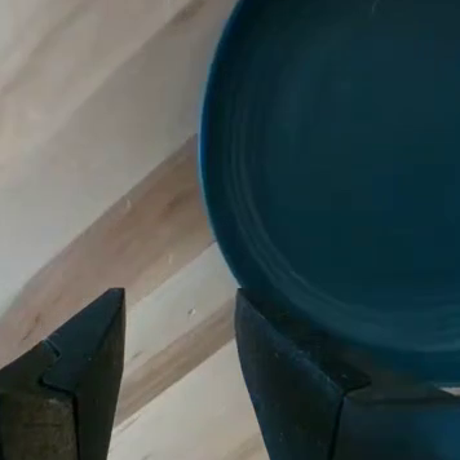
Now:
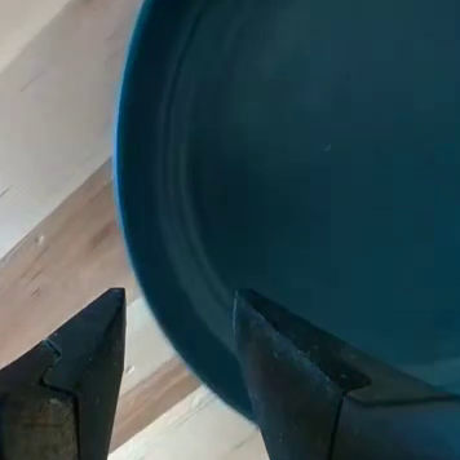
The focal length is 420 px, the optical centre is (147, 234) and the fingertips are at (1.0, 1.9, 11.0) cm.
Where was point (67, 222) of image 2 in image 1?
[151, 190]
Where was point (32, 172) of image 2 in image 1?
[126, 150]
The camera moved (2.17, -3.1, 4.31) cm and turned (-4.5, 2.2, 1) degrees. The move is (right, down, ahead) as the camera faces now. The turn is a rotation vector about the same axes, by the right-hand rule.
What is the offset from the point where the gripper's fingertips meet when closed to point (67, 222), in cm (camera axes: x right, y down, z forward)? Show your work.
Match in image 1: (151, 190)
Lens distortion: small
With the camera's turn undone = (151, 190) rotated by (4.5, -2.2, -1) degrees = (134, 156)
Disparity in x = 134 - 67 = 67 px
Pixels from centre = 134 - 147 = -13 px
Depth = (focal length · move right - pixels from centre · move ahead) / disparity = (420 · 2.17 - (-13) · 4.31) / 67 = (911.4 - (-56.03)) / 67 = 967.43 / 67 = 14.4 cm
Right of the camera = (x - centre x) · depth / focal length = (67 - 147) · 14.4 / 420 = -2.7 cm
Down from the camera = (y - centre y) · depth / focal length = (222 - 234) · 14.4 / 420 = -0.4 cm
From the fingertips = (right, down, depth) - fingertips = (-2.7, -0.4, 14.4) - (1.0, 1.9, 11.0) = (-3.7, -2.3, 3.4) cm
Is that point where the fingertips would close? no
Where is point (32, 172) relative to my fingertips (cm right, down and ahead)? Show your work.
Match in image 1: (126, 150)
Lens distortion: small
With the camera's turn undone = (126, 150) rotated by (4.5, -2.2, -1) degrees = (107, 115)
Disparity in x = 107 - 32 = 75 px
Pixels from centre = 107 - 147 = -40 px
Depth = (focal length · move right - pixels from centre · move ahead) / disparity = (420 · 2.17 - (-40) · 4.31) / 75 = (911.4 - (-172.4)) / 75 = 1083.8 / 75 = 14.5 cm
Right of the camera = (x - centre x) · depth / focal length = (32 - 147) · 14.5 / 420 = -4.0 cm
Down from the camera = (y - centre y) · depth / focal length = (172 - 234) · 14.5 / 420 = -2.1 cm
From the fingertips = (right, down, depth) - fingertips = (-4.0, -2.1, 14.5) - (1.0, 1.9, 11.0) = (-5.0, -4.0, 3.5) cm
Is that point where the fingertips would close? no
